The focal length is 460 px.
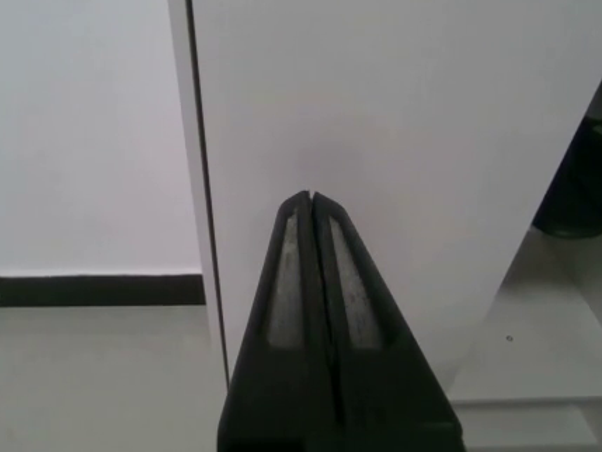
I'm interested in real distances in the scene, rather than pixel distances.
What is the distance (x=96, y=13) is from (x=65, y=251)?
402 mm

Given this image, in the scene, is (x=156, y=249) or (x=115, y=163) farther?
(x=156, y=249)

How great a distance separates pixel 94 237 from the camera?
733 millimetres

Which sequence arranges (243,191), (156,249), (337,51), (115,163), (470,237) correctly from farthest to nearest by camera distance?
(156,249)
(115,163)
(470,237)
(243,191)
(337,51)

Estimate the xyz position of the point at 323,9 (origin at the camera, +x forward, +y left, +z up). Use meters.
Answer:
(0.249, -0.012, 0.116)

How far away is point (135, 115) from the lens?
60.1 centimetres

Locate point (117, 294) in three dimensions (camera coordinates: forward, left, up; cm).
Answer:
(80.4, 32.8, -12.1)

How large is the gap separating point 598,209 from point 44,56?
2.120ft

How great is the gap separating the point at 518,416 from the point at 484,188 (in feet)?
1.698

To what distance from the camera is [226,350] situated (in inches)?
16.77

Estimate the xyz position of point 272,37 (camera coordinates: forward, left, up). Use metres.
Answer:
(0.255, 0.016, 0.104)

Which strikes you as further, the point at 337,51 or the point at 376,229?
the point at 376,229

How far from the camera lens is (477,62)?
280 millimetres

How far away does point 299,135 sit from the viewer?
0.297 metres

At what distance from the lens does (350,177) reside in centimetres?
32.3

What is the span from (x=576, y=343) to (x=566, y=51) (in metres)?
0.503

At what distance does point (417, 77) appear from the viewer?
0.924 ft

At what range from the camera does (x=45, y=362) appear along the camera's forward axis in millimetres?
739

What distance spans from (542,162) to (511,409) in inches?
20.50

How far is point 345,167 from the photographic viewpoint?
0.317 m

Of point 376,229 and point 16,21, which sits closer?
point 376,229

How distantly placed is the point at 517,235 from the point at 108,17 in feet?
1.599

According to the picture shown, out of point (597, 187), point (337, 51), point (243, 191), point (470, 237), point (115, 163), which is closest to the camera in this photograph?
point (337, 51)
